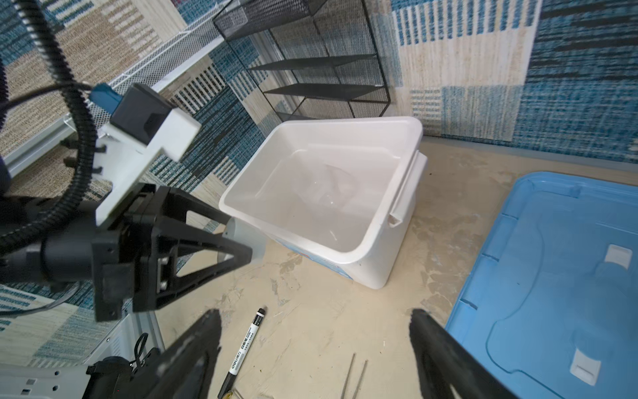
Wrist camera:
Do you know how far the fingertips are from the blue lid at (543, 318)?
1) 16.1 centimeters
2) 7.4 centimeters
3) 34.7 centimeters
4) 74.9 centimeters

3) 34.7 centimeters

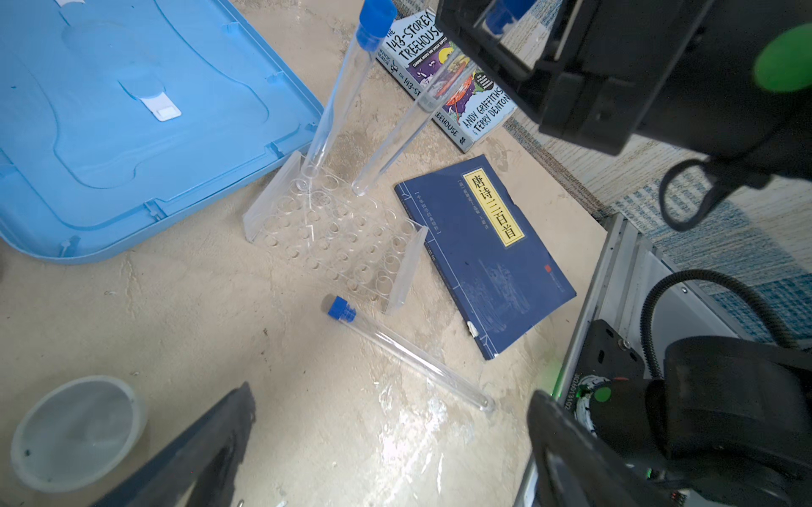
Do you know how far the fingertips are from the blue lid at (153, 104)?
1) 18.6 centimeters
2) 30.0 centimeters
3) 11.5 centimeters
4) 7.1 centimeters

2) 30.0 centimeters

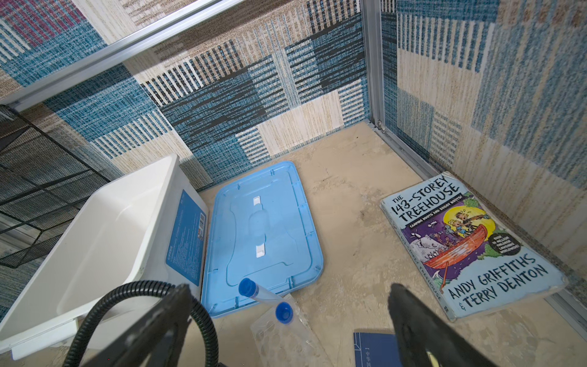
Do you know how far the fingertips are from the blue lid at (263, 246)?
1) 22.6 centimeters
2) 35.7 centimeters

2) 35.7 centimeters

